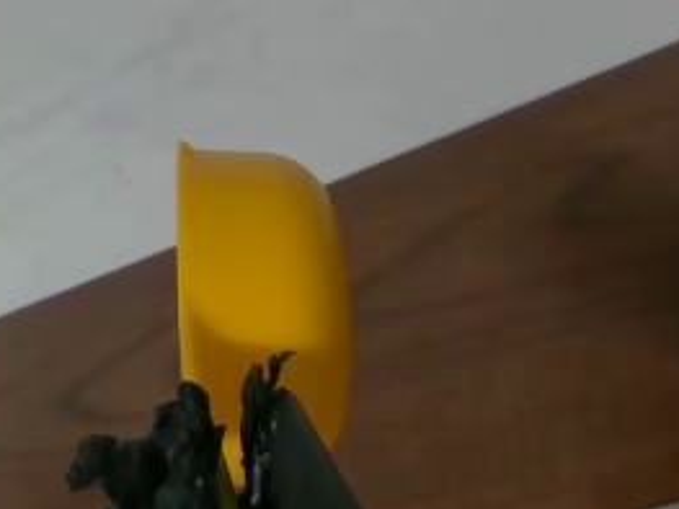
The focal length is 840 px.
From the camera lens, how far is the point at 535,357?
0.404 metres

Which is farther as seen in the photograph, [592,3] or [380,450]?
[592,3]

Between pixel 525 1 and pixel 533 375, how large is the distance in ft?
0.656

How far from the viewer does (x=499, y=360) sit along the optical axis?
413mm

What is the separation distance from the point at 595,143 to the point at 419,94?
0.330 feet

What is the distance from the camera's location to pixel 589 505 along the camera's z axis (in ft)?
1.162

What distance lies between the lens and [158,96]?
19.49 inches

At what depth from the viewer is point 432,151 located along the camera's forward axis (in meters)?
0.523

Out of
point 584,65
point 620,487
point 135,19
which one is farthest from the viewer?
point 584,65

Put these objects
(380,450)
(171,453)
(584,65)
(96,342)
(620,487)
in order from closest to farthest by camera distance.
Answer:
(171,453)
(620,487)
(380,450)
(584,65)
(96,342)

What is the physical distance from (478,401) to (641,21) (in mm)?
228

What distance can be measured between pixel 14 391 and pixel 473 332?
0.337 meters

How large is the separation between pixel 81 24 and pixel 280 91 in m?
0.124

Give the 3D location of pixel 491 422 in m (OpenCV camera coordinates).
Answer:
(0.065, 0.073, 0.395)

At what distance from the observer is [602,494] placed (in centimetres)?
35.4

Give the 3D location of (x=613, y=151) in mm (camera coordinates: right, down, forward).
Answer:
(139, -55, 457)

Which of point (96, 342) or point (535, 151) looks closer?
point (535, 151)

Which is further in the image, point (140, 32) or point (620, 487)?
point (140, 32)

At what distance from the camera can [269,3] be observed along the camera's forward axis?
1.487ft

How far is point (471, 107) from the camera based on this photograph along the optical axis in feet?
1.676

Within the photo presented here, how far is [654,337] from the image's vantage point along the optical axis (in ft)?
1.259

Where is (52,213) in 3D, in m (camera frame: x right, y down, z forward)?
(-0.200, -0.028, 0.563)

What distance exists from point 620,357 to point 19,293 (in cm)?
43.7
